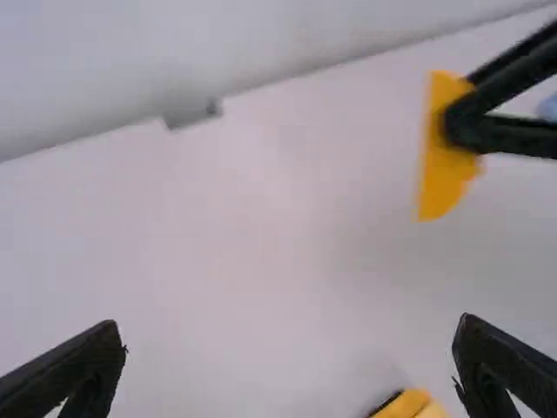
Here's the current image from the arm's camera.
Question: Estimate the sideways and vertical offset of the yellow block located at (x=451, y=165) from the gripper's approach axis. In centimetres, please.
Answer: To center the yellow block located at (x=451, y=165) on the tool axis, the gripper moves 6.4 cm to the right and 3.1 cm up.

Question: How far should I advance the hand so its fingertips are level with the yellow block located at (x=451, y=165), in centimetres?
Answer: The yellow block located at (x=451, y=165) lies ahead of the gripper tips, along the gripper axis, by 5.6 cm.

